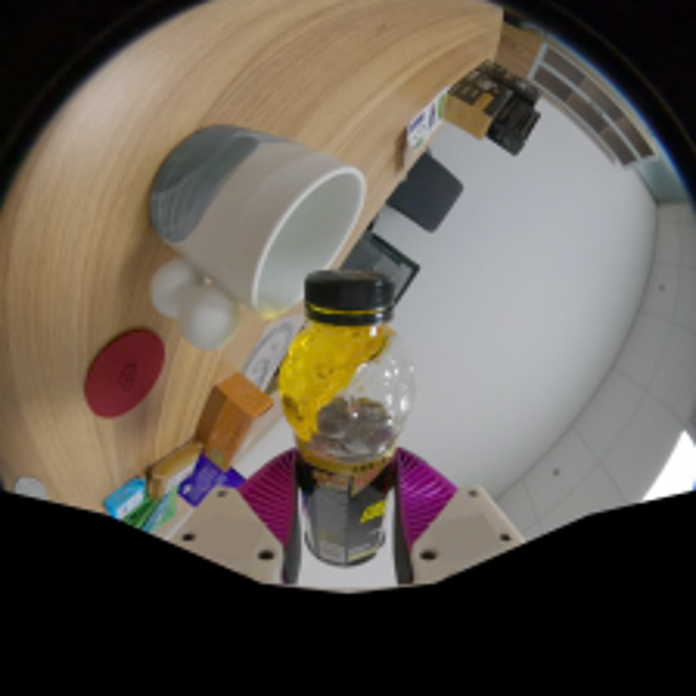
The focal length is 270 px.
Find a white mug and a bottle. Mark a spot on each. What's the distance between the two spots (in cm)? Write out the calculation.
White mug: at (247, 212), depth ≈ 8.5 cm
Bottle: at (346, 377), depth ≈ 9.4 cm
Difference across the image ≈ 7.0 cm
Depth difference = 9.4 − 8.5 = 0.9 cm
Distance = √(difference across the image² + depth difference²) = √(7.0² + 0.9²) = 7.1 cm
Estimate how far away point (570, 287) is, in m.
1.365
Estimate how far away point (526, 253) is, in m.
1.388
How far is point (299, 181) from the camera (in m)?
0.084
